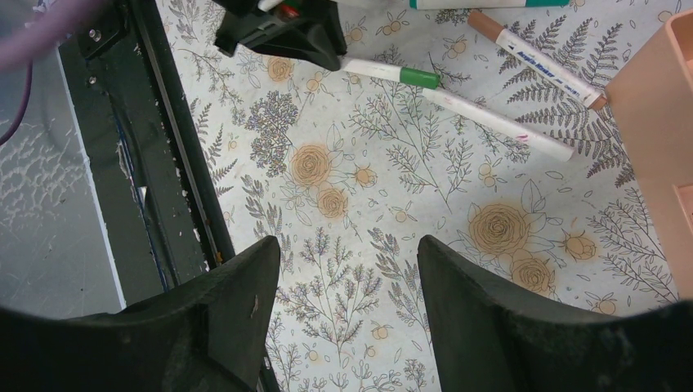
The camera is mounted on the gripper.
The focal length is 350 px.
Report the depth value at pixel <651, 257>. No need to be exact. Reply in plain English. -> Looking through the camera, pixel <651, 257> is about 24 centimetres away.
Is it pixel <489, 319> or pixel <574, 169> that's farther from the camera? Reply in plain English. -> For pixel <489, 319> versus pixel <574, 169>, the deeper object is pixel <574, 169>.
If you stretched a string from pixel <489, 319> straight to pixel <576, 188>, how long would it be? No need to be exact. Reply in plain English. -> Pixel <489, 319> and pixel <576, 188> sit about 24 centimetres from each other.
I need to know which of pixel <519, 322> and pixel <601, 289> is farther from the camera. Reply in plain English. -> Between pixel <519, 322> and pixel <601, 289>, the more distant from the lens is pixel <601, 289>.
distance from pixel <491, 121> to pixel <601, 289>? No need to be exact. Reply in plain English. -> The actual distance between pixel <491, 121> and pixel <601, 289> is close to 15 centimetres.
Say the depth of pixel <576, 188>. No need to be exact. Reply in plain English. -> The z-distance from the camera to pixel <576, 188> is 26 centimetres.
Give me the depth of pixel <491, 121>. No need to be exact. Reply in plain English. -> The picture puts pixel <491, 121> at a depth of 28 centimetres.
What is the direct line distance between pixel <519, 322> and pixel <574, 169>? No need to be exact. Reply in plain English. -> A string stretched from pixel <519, 322> to pixel <574, 169> would measure 25 centimetres.
